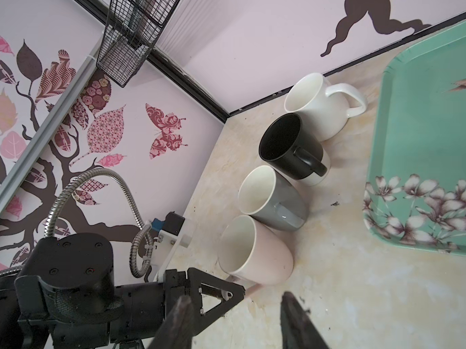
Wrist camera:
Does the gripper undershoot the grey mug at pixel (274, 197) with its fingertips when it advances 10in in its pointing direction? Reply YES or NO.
NO
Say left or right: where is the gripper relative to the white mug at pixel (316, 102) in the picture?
Left
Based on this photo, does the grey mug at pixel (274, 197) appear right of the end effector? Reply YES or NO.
YES
